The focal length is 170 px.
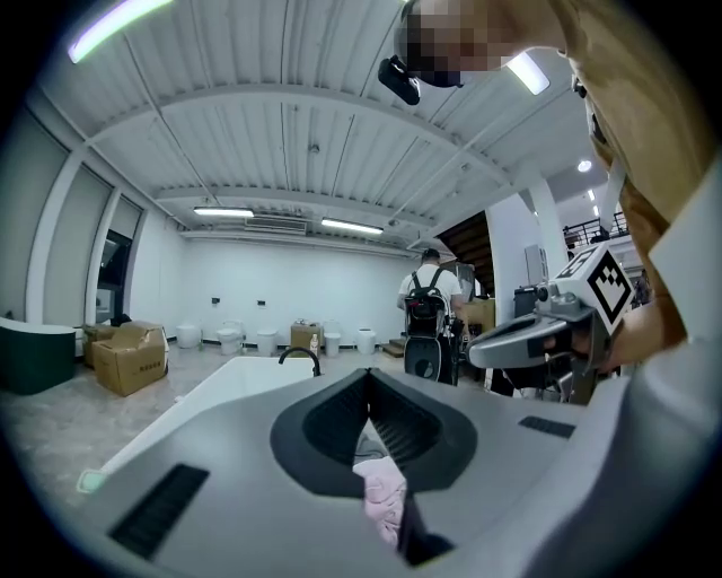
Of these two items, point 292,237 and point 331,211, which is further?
point 292,237

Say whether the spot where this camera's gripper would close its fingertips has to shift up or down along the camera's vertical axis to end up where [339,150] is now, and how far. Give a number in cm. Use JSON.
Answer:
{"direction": "up", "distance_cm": 174.4}

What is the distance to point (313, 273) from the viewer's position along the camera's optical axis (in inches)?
159.25

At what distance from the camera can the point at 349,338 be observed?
4.19 meters

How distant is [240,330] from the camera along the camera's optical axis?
3.19 m

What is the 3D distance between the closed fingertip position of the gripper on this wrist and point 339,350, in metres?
4.16

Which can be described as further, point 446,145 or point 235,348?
point 235,348

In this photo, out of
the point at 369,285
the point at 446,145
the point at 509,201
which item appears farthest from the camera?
the point at 369,285

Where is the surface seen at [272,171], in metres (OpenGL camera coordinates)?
(-1.342, 1.691, -1.994)

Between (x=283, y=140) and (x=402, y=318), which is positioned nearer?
(x=283, y=140)

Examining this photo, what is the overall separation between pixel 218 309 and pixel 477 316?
5.18m

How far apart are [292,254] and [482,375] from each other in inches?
176.90

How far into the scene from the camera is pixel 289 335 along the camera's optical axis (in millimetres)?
3752

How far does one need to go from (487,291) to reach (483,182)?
298.5 centimetres

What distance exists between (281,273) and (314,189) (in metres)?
2.17

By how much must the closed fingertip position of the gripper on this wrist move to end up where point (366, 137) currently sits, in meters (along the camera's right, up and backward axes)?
(-0.003, 1.759, -1.443)

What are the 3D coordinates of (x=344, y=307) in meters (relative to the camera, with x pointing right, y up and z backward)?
(-0.523, -0.487, -4.215)

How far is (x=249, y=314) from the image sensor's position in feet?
11.50

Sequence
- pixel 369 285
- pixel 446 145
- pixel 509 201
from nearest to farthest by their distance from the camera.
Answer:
1. pixel 446 145
2. pixel 509 201
3. pixel 369 285

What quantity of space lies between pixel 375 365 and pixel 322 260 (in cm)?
272.4

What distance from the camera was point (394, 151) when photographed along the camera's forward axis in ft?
5.75

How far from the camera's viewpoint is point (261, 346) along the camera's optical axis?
9.730 feet

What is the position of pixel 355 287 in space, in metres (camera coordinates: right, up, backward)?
(-0.248, 0.022, -4.353)

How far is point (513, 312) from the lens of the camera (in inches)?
85.46

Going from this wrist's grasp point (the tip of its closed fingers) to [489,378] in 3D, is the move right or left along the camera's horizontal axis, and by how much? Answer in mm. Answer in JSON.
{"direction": "right", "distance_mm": 1346}

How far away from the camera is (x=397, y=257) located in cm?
483.3

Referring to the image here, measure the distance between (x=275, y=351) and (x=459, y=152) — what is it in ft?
14.93
